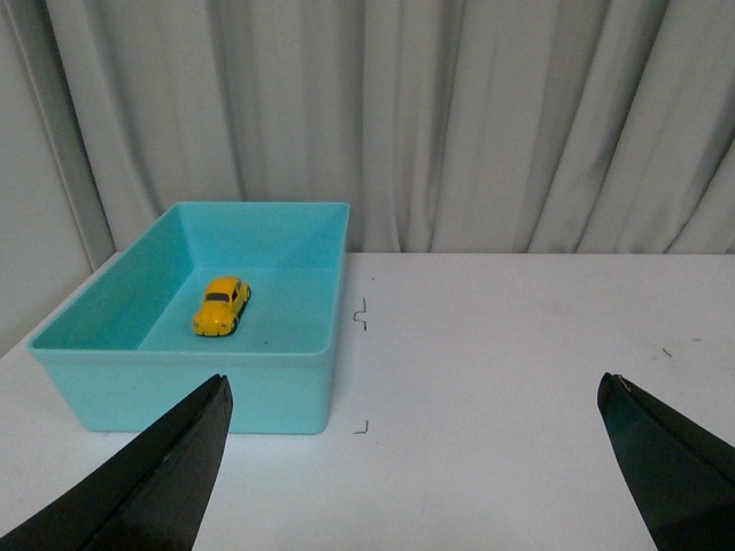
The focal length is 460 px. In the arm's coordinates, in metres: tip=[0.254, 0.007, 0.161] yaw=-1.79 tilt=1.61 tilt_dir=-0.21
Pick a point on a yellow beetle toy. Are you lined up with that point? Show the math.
Yellow beetle toy: pixel (221, 305)
Going straight down, the gripper lands: below the image
Gap right in the image ≈ -0.170 m
Gap up in the image ≈ 0.364 m
Image right, in the arm's axes = (cos(yaw), sin(yaw)) = (cos(-1.79), sin(-1.79)) = (-0.217, -0.976)
Image up, in the arm's axes = (-sin(yaw), cos(yaw)) = (0.976, -0.217)
Move = gap right * image right + gap up * image up = -0.170 * (-0.217, -0.976) + 0.364 * (0.976, -0.217) = (0.392, 0.087) m
New position = tip + move = (0.254, 0.007) + (0.392, 0.087) = (0.646, 0.094) m
Length of the move = sqrt(0.392^2 + 0.087^2) = 0.402 m
Lined up (within 0.02 m)? 0.402 >= 0.02, so no
